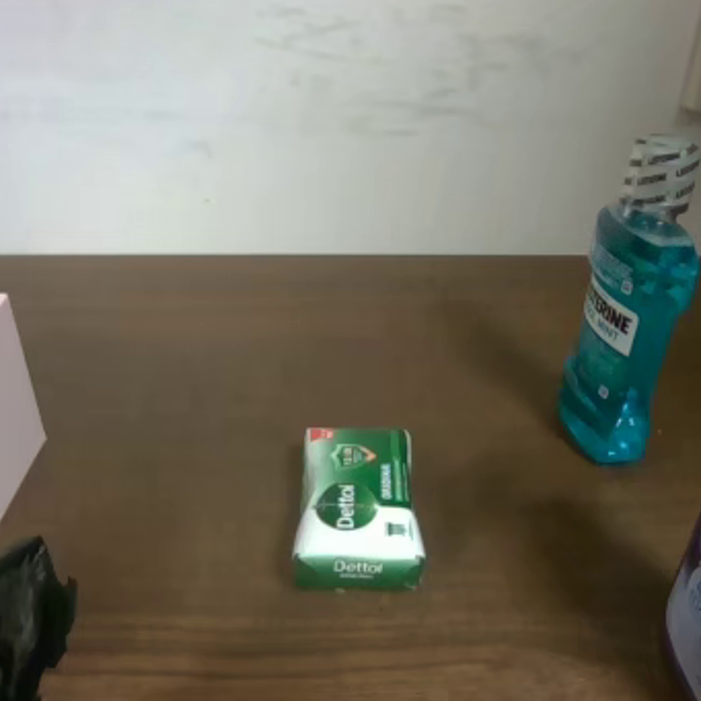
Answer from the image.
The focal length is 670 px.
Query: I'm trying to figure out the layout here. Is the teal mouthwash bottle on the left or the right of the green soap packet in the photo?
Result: Right
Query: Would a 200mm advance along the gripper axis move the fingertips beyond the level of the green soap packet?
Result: Yes
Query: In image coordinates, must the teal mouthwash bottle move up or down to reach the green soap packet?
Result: Down
